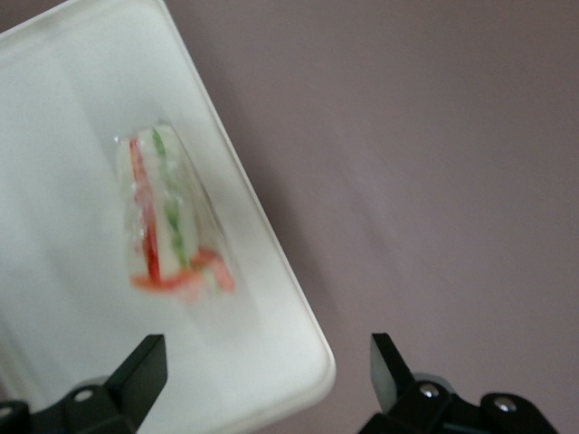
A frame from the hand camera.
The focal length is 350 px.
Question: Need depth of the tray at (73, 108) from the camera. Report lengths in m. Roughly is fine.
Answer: It's roughly 0.29 meters from the lens.

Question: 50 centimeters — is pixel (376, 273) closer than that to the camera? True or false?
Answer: True

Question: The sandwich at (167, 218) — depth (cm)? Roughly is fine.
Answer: Depth: 22 centimeters.

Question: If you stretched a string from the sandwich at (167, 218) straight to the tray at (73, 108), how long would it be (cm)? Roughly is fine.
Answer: Around 15 centimeters.

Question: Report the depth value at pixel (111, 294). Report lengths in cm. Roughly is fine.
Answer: Close to 30 centimeters.

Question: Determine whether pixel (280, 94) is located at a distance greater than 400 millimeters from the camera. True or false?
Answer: False

